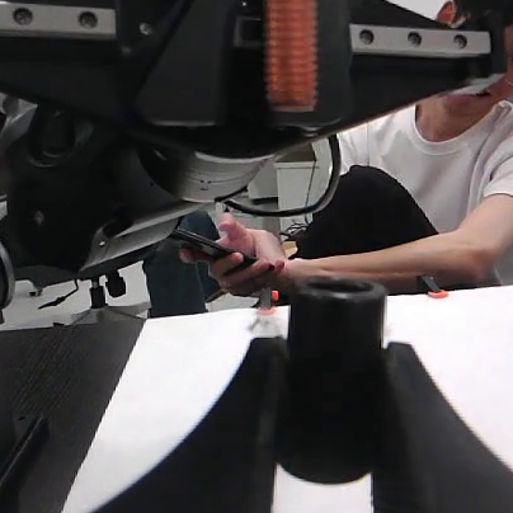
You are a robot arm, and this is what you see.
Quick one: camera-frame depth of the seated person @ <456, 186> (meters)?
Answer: 0.956
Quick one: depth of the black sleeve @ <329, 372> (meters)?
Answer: 0.101
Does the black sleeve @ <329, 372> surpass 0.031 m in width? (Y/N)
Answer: N
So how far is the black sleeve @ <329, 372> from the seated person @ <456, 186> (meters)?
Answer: 0.881
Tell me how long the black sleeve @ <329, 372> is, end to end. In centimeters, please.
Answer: 3.3
